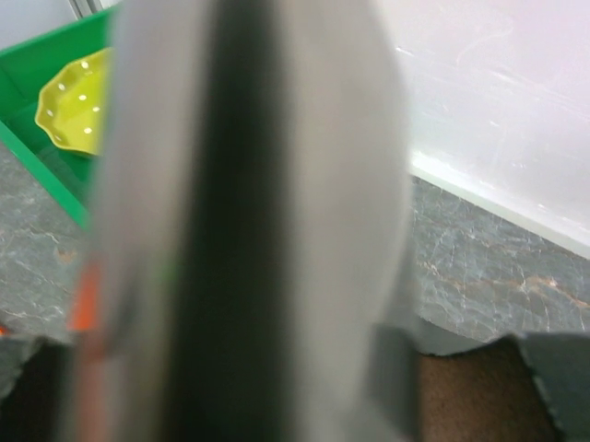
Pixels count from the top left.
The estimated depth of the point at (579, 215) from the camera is 32 cm.
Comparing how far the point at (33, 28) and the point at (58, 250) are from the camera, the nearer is the point at (58, 250).
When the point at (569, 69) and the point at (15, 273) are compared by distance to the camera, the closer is the point at (569, 69).
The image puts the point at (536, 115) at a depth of 29 cm.
